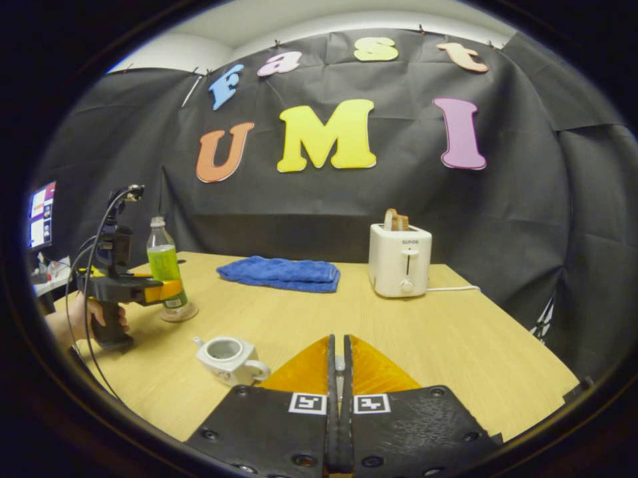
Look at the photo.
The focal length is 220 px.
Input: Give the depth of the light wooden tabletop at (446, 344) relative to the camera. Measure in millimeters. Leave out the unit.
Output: 245
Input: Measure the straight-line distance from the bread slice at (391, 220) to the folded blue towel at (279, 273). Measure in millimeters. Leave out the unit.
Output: 346
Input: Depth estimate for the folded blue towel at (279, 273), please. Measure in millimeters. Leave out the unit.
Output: 582
